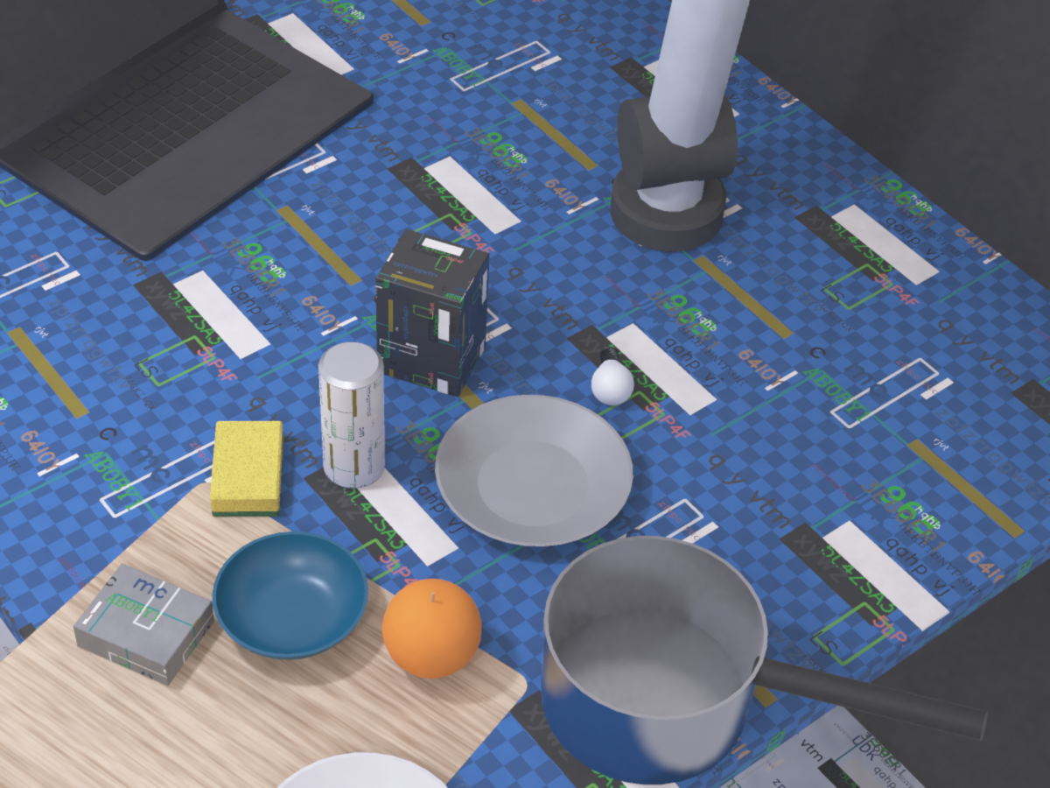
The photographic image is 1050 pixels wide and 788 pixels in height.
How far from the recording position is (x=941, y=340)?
1.80 metres

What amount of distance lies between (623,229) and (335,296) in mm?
291

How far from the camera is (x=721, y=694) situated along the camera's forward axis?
1.51 metres

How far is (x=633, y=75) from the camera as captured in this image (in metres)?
2.05

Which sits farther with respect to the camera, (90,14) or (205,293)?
(90,14)

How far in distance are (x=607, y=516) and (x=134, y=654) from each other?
40.6cm

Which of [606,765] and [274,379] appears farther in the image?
[274,379]

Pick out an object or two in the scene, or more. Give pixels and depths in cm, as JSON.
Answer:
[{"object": "can", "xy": [352, 414], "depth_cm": 156.9}, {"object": "box", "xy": [431, 312], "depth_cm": 165.3}]

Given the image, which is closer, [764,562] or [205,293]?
[764,562]

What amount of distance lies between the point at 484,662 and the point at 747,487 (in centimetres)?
29.7

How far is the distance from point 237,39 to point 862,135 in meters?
0.67

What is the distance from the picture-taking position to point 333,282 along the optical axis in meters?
1.81

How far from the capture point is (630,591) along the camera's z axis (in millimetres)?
1548

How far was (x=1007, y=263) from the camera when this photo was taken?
1.88 meters

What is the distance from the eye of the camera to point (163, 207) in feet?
6.09

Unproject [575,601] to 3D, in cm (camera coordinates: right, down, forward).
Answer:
(4.0, 16.5, 152.0)

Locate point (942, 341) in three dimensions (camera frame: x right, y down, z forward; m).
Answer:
(0.394, -0.049, 1.798)

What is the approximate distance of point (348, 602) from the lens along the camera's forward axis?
154.8 centimetres
